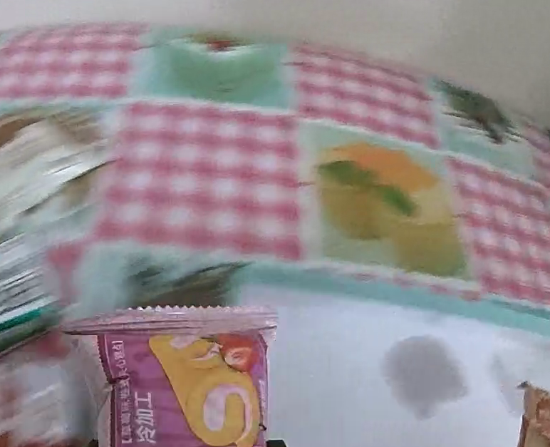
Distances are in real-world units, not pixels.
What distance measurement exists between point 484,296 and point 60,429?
259 mm

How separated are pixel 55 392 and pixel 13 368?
0.02 metres

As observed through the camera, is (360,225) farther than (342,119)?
No

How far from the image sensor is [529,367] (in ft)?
0.79

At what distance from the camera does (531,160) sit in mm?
376

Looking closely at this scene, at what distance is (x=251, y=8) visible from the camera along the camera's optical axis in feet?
1.22

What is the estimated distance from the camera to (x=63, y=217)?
232 mm

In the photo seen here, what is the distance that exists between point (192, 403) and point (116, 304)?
0.13 meters

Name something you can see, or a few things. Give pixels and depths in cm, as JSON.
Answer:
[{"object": "patchwork-clothed worktop", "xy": [205, 164], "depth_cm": 27.5}, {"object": "purple Swiss-roll packet", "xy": [188, 420], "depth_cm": 8.8}, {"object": "white tray", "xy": [363, 442], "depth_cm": 19.0}]

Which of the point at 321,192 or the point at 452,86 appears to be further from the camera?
the point at 452,86

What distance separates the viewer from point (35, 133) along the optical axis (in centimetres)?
25.5

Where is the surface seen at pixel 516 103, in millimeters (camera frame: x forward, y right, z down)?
(429, 274, -151)

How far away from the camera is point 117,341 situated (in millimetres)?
99

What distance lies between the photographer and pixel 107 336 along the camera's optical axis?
3.91 inches

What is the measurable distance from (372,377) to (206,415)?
0.465 ft

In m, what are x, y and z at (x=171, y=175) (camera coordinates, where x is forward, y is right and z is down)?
(0.265, -0.062, -0.031)

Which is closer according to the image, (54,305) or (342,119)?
(54,305)

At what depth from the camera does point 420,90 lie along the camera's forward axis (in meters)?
0.38
